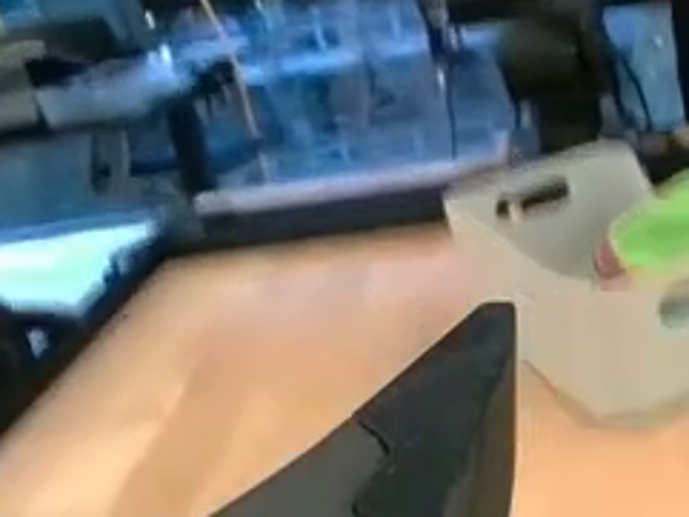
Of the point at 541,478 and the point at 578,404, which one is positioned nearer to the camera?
the point at 541,478

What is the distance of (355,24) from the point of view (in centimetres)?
341.3

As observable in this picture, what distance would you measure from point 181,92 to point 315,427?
1610 mm

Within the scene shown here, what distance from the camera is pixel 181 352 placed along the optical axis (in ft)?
2.196

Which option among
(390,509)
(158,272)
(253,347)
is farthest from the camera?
(158,272)

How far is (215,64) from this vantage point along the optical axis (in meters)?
2.215

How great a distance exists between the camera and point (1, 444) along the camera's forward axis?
23.91 inches

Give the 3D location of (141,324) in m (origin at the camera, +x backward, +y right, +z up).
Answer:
(-0.734, -0.146, -0.047)

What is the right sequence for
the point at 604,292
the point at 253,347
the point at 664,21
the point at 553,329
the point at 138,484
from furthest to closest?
the point at 664,21 → the point at 253,347 → the point at 138,484 → the point at 553,329 → the point at 604,292

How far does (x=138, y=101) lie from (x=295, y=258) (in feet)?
4.206

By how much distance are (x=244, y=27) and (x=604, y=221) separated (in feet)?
10.054

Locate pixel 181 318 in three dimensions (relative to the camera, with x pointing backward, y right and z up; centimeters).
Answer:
(-72.3, -11.5, -4.3)

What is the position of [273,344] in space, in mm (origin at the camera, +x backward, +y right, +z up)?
(-650, -44, -57)

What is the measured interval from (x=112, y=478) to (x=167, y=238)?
342 millimetres

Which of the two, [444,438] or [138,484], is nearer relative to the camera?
[444,438]

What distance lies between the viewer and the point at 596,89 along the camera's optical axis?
2.341 ft

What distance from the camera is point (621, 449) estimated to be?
0.445m

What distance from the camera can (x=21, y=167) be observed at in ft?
12.219

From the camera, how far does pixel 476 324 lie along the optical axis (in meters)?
0.097

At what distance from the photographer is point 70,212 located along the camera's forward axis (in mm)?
3742

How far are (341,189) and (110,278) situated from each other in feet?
0.721

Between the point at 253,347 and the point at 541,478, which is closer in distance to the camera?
the point at 541,478

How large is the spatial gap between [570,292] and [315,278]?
0.329m
